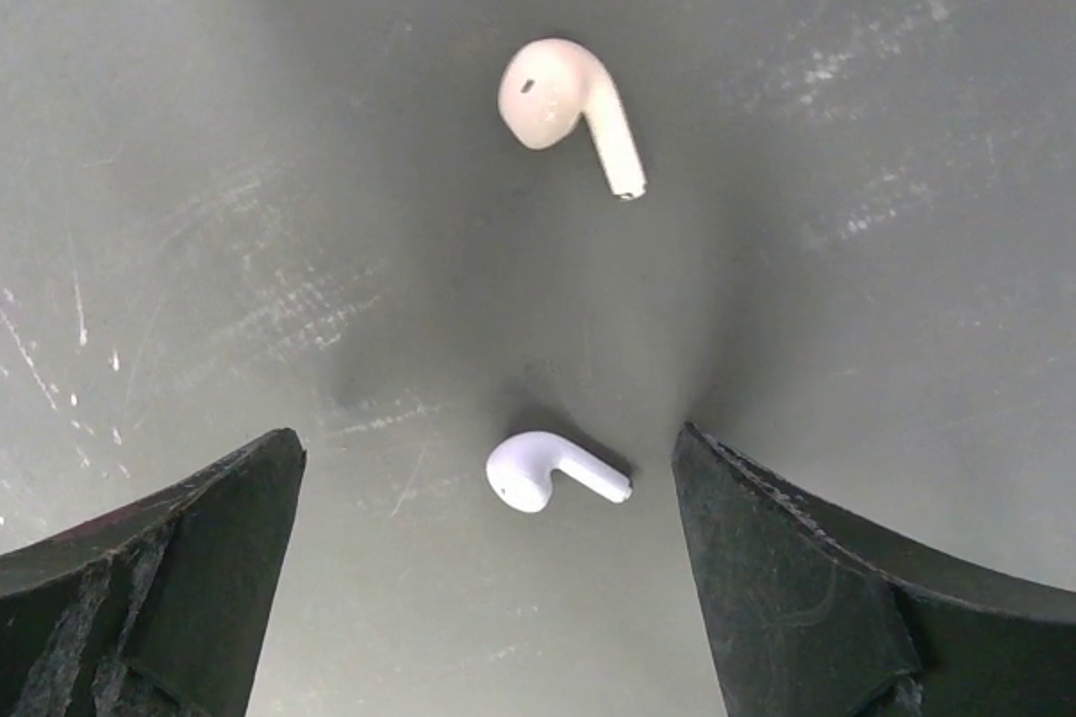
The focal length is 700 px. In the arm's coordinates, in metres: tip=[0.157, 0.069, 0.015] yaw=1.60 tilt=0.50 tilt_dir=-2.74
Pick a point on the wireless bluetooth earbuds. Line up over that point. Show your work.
Wireless bluetooth earbuds: pixel (520, 469)
Spot straight below the gripper: (494, 424)
Error right in the image ≈ 0.007 m
Error up in the image ≈ -0.006 m
Image right, in the arm's axes = (cos(yaw), sin(yaw)) = (cos(1.60), sin(1.60)) = (-0.029, 1.000)
Image up, in the arm's axes = (-sin(yaw), cos(yaw)) = (-1.000, -0.029)
Move = error right × image right + error up × image up = 0.007 × (-0.029, 1.000) + (-0.006) × (-1.000, -0.029) = (0.006, 0.007) m
New position = tip + move = (0.157, 0.069) + (0.006, 0.007) = (0.163, 0.076) m
Distance to move = √(0.006² + 0.007²) = 0.009 m
Lined up already (within 0.02 m)? 0.009 < 0.02, so yes
